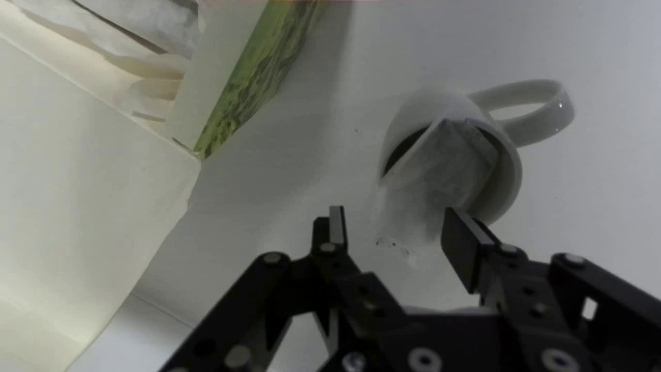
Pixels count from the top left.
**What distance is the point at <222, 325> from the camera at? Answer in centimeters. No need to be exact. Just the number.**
9

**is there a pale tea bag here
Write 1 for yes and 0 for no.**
1

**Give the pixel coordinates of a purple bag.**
not found

